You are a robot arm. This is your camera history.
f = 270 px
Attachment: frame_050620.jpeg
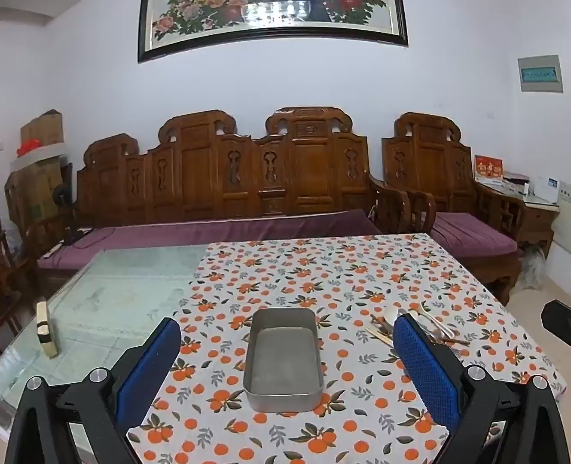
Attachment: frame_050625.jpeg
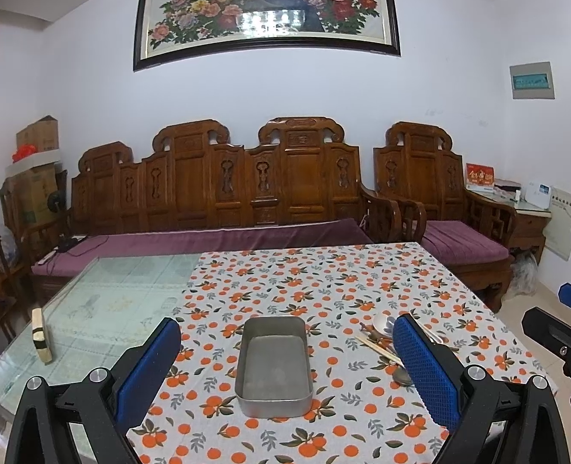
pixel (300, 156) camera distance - 1.558 m
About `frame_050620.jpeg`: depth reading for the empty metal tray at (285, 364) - 0.436 m
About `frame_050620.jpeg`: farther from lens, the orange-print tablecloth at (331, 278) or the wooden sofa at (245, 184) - the wooden sofa
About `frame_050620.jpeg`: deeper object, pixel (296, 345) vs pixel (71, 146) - pixel (71, 146)
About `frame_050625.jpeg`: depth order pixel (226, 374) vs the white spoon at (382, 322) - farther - the white spoon at (382, 322)
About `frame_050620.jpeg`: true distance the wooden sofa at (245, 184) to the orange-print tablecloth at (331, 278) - 1.019 m
